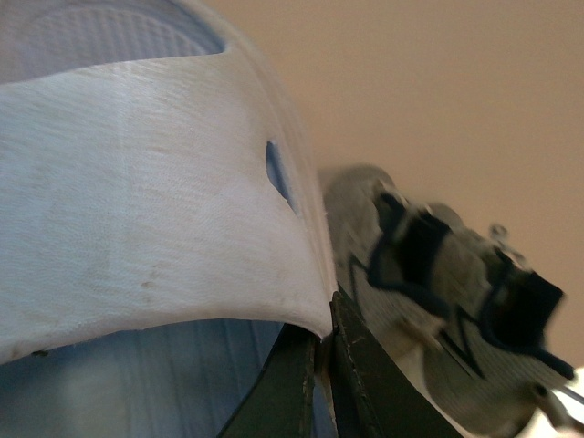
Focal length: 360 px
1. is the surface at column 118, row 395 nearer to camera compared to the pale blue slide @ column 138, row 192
No
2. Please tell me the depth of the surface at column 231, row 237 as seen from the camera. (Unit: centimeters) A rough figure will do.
7 centimeters
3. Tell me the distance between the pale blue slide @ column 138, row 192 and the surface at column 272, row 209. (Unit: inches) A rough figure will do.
1 inch
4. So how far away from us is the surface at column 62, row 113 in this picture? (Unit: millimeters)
71 millimeters
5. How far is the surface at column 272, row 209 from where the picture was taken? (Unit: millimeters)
79 millimeters
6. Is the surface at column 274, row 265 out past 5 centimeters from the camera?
Yes
